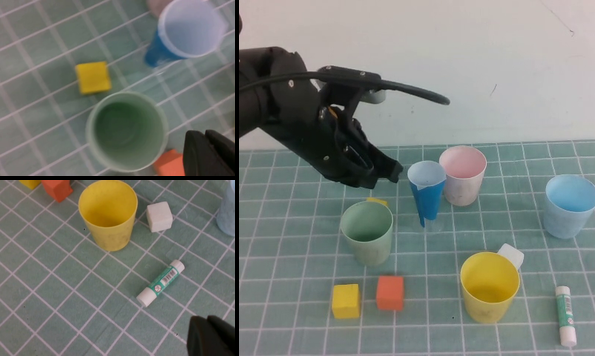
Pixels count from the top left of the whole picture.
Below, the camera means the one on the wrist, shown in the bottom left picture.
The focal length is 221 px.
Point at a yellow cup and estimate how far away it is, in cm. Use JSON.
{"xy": [108, 213], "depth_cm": 39.2}
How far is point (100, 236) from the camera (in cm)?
33.8
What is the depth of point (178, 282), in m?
0.38
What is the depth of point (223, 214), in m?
0.39
